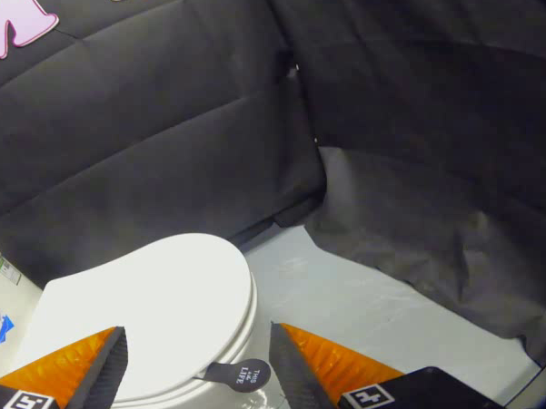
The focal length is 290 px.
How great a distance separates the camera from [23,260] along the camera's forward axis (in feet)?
2.51

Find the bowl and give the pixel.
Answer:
[211,408]

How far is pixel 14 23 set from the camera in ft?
1.38

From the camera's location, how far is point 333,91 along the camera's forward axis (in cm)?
79.3

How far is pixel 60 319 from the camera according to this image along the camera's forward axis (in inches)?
15.61

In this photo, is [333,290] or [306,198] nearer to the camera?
[333,290]

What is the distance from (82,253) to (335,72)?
107.2cm

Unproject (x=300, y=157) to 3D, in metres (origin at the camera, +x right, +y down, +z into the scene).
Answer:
(0.104, -0.195, 1.057)

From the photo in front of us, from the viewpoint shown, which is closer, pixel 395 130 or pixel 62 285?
pixel 62 285

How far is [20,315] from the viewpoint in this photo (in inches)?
15.44

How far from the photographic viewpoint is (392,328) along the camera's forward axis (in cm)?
72.5

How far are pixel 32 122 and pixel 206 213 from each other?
2.240 feet

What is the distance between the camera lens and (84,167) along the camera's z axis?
29.31 inches

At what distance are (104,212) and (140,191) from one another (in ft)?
0.48

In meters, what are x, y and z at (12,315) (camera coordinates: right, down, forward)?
(-0.503, 0.269, 0.369)

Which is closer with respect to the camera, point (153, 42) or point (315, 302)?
point (153, 42)

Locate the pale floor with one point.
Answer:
(382, 317)

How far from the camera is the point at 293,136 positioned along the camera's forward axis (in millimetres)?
1011

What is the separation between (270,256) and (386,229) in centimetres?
47.4
